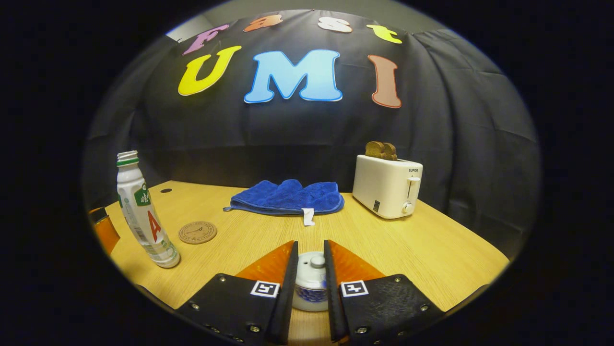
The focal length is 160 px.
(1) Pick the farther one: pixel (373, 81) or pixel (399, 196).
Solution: Pixel (373, 81)
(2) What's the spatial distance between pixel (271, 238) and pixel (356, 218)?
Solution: 21.8 cm
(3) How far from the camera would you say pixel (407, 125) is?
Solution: 58.0 cm
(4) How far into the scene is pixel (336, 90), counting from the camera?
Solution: 51.0 cm
